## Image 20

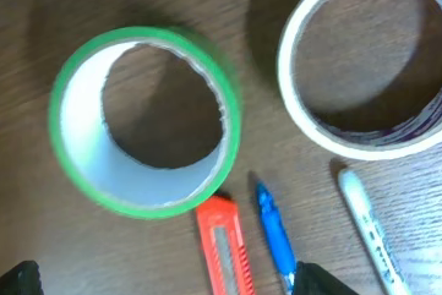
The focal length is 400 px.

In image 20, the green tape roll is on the left.
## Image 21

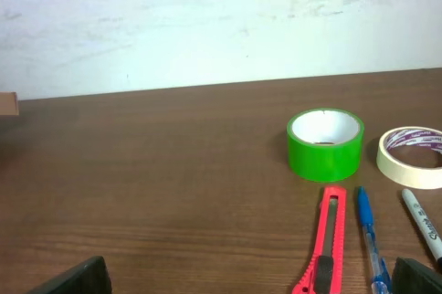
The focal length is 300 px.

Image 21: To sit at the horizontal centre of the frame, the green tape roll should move left.
